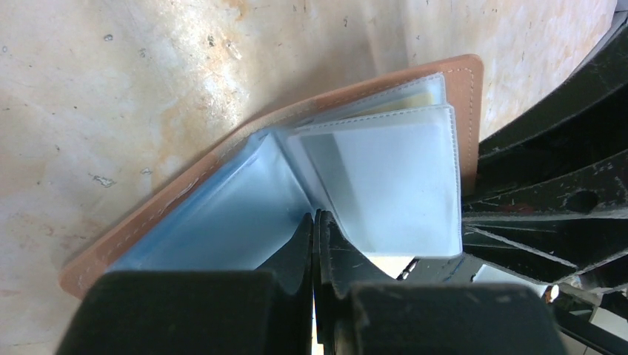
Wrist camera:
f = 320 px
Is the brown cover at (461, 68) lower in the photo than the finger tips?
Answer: No.
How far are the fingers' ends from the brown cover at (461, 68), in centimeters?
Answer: Estimated at 8.5 cm.
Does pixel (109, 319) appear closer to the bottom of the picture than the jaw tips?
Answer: Yes.
